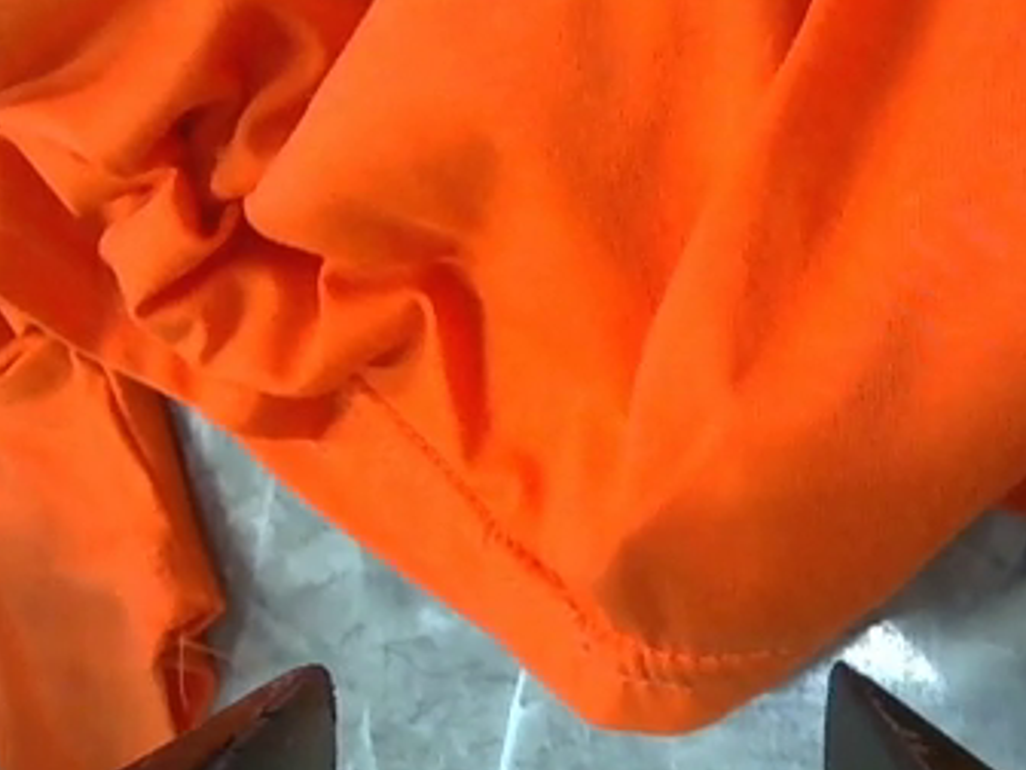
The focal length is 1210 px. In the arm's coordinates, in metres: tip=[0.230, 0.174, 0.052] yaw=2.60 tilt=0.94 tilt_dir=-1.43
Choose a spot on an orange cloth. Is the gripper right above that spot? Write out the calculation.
Orange cloth: at (664, 221)
Going straight down, the gripper lands at: (675, 666)
Offset right in the image ≈ -0.001 m
Offset up in the image ≈ 0.059 m
Image right, in the arm's axes = (cos(yaw), sin(yaw)) = (cos(2.60), sin(2.60)) = (-0.857, 0.516)
Image up, in the arm's axes = (-sin(yaw), cos(yaw)) = (-0.516, -0.857)
Move = offset right × image right + offset up × image up = -0.001 × (-0.857, 0.516) + 0.059 × (-0.516, -0.857) = (-0.030, -0.051) m
New position = tip + move = (0.230, 0.174) + (-0.030, -0.051) = (0.200, 0.123) m
Length of the move = √((-0.030)² + (-0.051)²) = 0.059 m
Lined up (within 0.02 m)? 0.059 ≥ 0.02, so no
